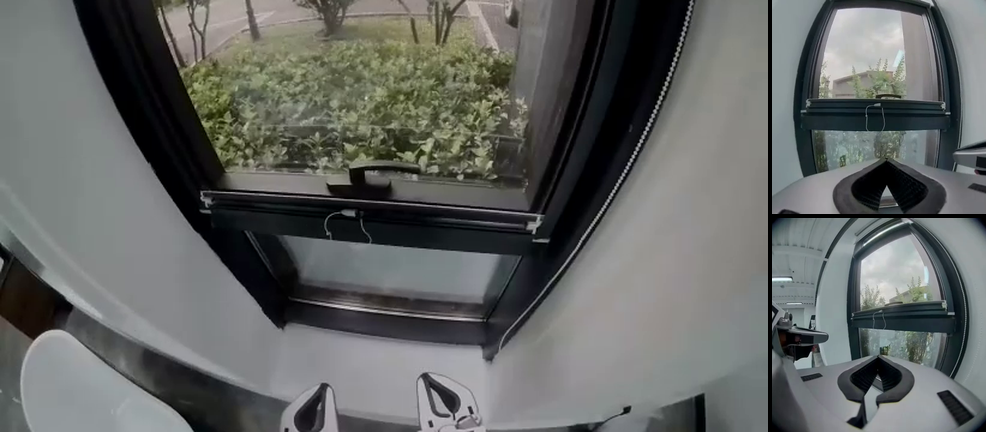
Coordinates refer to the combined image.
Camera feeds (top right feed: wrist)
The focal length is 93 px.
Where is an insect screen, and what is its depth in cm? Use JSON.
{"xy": [876, 117], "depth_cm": 38.1}
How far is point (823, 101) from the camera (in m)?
0.346
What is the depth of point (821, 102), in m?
0.346
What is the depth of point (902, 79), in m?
0.471
